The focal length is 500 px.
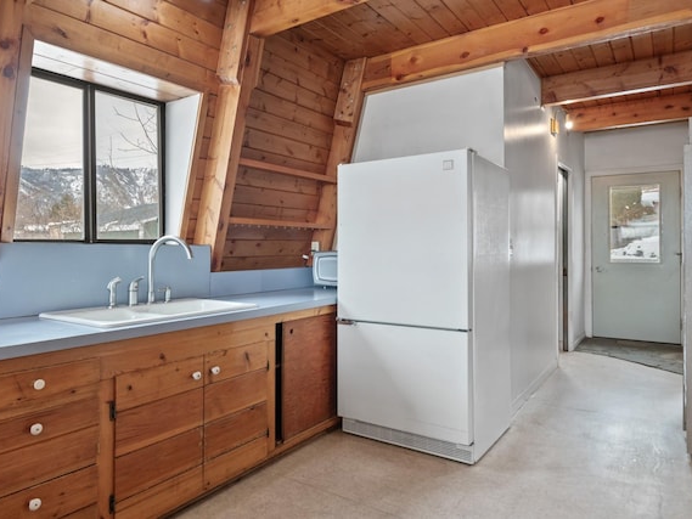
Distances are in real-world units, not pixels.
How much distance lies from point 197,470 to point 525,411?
2378 mm

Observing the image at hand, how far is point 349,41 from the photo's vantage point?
345cm

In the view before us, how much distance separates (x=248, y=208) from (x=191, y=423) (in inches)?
62.1

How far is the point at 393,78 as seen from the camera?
365 centimetres

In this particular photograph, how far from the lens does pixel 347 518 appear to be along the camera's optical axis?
7.06 ft

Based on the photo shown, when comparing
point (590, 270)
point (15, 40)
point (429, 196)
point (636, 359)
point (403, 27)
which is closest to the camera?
point (15, 40)

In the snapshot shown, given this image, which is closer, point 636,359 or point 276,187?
point 276,187

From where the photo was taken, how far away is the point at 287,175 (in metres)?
3.56

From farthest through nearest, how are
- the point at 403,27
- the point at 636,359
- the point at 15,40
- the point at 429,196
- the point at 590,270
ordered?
the point at 590,270
the point at 636,359
the point at 403,27
the point at 429,196
the point at 15,40

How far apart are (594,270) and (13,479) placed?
6170 millimetres

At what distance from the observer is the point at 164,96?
2.91m

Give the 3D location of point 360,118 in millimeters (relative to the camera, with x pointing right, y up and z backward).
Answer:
(111, 1091, -3887)

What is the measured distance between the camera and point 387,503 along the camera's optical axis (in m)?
2.28

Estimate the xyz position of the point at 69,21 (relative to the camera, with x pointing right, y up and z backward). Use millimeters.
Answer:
(-1230, 1061, -2205)

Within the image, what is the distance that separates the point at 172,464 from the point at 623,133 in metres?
6.01

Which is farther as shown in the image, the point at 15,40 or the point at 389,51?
the point at 389,51

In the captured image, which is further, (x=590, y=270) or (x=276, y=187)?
(x=590, y=270)

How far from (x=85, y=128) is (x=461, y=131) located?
91.2 inches

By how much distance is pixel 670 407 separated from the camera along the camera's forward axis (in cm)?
362

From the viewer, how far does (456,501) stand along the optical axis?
2313 mm

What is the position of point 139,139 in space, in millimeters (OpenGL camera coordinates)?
(-1216, 707, -2921)

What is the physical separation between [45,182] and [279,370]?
1.52m

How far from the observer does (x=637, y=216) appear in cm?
595
